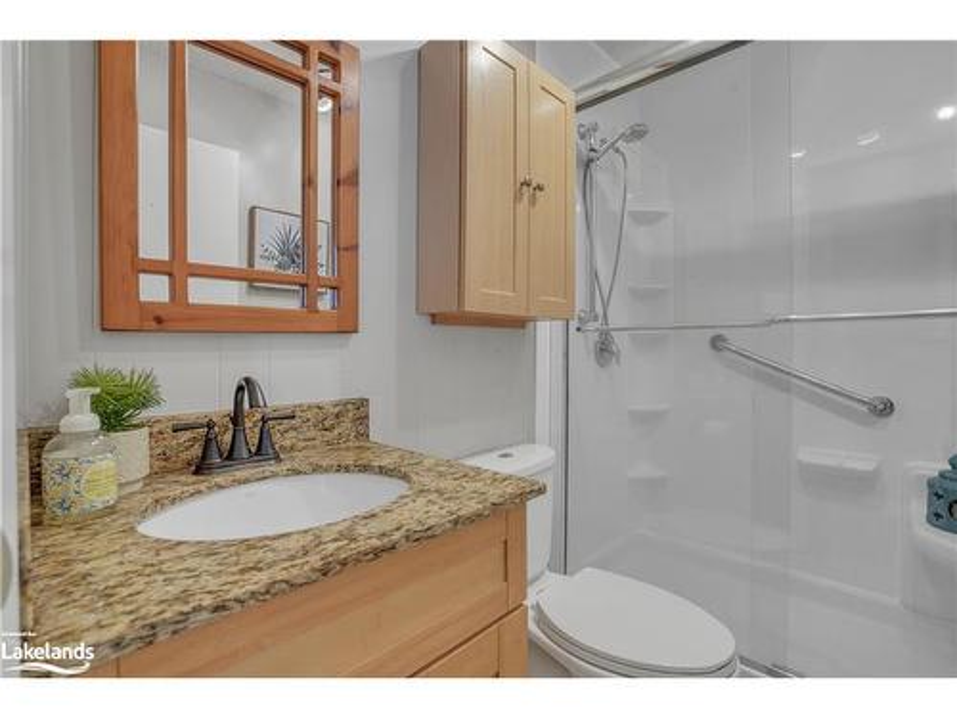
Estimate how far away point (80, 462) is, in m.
0.619
